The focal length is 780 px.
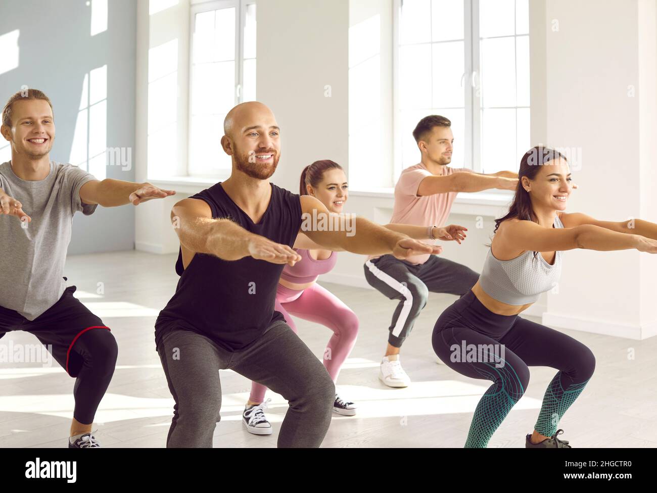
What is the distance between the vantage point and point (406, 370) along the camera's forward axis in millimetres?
4066

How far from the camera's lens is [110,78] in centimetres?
866

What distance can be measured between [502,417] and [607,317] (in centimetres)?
258

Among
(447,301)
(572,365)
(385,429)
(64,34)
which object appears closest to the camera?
(572,365)

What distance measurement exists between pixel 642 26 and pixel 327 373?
10.9 feet

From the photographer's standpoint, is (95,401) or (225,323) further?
(95,401)

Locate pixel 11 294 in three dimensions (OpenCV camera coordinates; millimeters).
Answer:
(-1092, 165, 2703)

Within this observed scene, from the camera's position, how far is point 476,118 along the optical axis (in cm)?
627

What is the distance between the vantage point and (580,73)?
4762 millimetres

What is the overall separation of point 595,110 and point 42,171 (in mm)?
3309

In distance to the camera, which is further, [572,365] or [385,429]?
[385,429]

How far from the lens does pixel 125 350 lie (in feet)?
14.6

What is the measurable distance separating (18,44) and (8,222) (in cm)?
585

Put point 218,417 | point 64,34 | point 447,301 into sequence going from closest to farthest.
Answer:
point 218,417 < point 447,301 < point 64,34

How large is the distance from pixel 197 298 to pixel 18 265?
0.86 m

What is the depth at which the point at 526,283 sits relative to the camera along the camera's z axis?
2484 mm

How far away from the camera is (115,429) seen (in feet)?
10.3

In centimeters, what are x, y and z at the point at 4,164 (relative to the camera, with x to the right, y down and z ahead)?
(-116, -29, 280)

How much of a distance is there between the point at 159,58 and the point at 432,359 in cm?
582

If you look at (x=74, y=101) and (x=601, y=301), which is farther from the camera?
(x=74, y=101)

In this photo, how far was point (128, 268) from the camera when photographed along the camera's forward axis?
7562 mm

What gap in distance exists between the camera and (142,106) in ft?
29.0

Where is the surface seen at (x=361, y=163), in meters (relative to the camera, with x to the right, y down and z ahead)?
(0.29, -0.71, 6.78)
